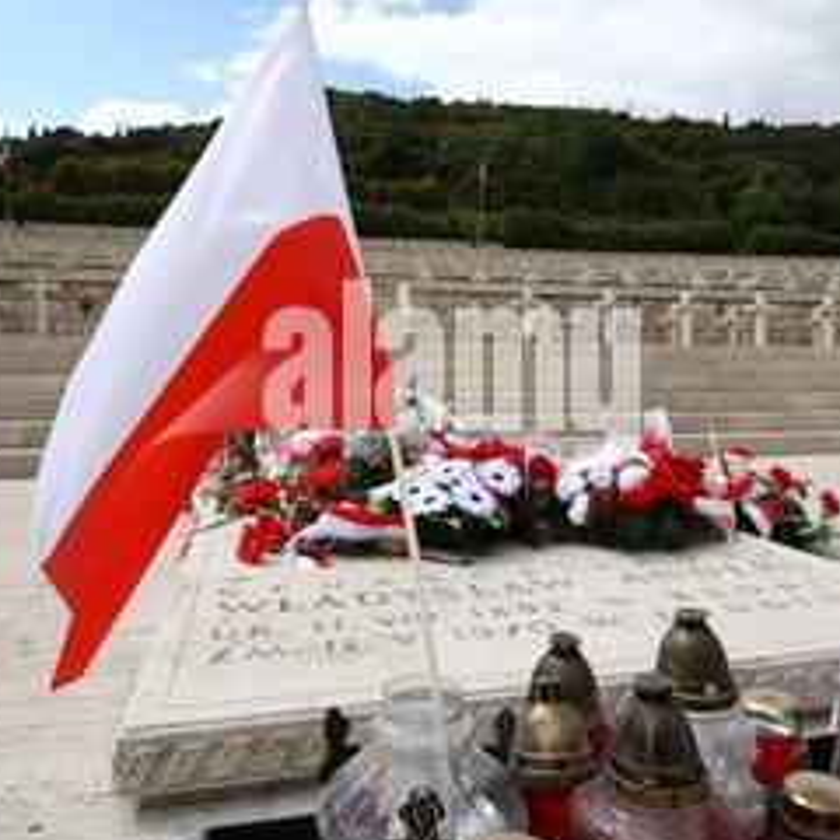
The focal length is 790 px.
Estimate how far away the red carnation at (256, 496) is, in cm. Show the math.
Endpoints: (232, 497), (281, 497)
Actual span ~ 26.9 cm
Span in the image = 281 - 232 = 49 px
Depth = focal length * actual span / span in the image = 790 * 26.9 / 49 = 433.7 cm
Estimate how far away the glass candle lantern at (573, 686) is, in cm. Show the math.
Endpoints: (553, 631), (597, 756)
Actual span ~ 20.7 cm
Span in the image = sqrt((597 - 553)**2 + (756 - 631)**2) = 133 px
Depth = focal length * actual span / span in the image = 790 * 20.7 / 133 = 123.0 cm
